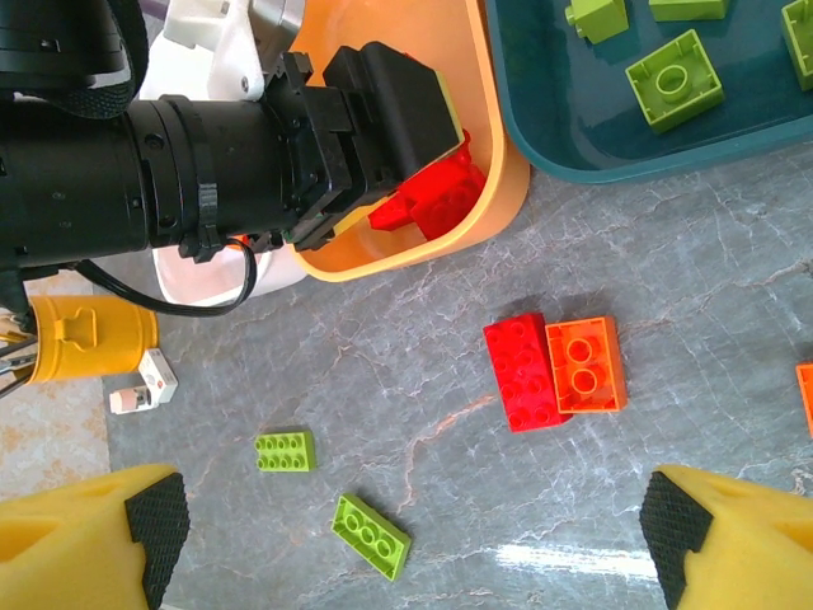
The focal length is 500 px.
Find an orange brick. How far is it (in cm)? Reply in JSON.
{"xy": [586, 352], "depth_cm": 26.2}
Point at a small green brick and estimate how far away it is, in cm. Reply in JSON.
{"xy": [360, 526], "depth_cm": 36.6}
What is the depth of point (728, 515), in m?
0.070
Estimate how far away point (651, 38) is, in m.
0.254
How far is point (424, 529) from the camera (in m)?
0.345
